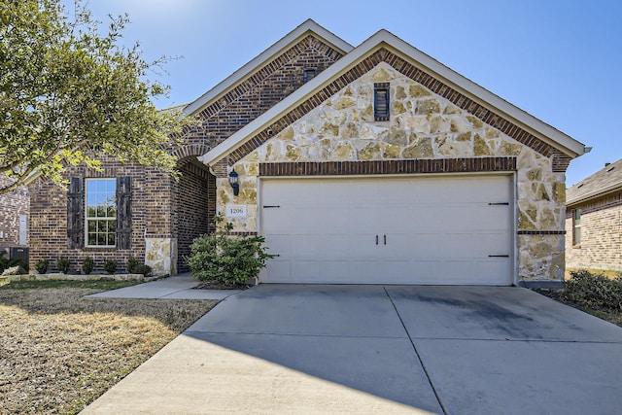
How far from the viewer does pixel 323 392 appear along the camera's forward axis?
3.13 metres

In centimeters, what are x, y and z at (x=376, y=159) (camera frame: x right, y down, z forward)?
(147, -107, 801)

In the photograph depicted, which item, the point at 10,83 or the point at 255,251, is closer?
the point at 10,83

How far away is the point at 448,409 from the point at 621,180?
1404 centimetres

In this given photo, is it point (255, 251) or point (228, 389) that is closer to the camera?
point (228, 389)

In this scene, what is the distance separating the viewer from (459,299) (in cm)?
660

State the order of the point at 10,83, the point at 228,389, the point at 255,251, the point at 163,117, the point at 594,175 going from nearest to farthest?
the point at 228,389
the point at 10,83
the point at 163,117
the point at 255,251
the point at 594,175

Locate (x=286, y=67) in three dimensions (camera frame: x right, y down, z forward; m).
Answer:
(-0.75, -4.26, 10.88)

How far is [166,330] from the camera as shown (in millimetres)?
4656

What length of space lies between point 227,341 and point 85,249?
788 cm

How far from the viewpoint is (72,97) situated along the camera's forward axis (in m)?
4.64

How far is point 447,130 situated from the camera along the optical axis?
7.87 metres

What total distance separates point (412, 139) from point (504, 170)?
6.85ft

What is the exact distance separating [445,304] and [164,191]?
25.5 ft

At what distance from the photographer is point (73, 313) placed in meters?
5.51

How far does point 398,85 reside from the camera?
802 centimetres

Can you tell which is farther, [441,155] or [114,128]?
[441,155]

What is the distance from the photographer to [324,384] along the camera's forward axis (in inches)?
129

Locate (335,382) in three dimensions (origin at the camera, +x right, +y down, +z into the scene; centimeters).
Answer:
(23, 162, 331)

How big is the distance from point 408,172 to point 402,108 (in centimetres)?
144

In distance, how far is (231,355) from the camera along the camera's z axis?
12.9ft

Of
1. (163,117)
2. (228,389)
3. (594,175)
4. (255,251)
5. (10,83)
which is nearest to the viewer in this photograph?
(228,389)

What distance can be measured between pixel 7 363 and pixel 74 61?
3.51 m
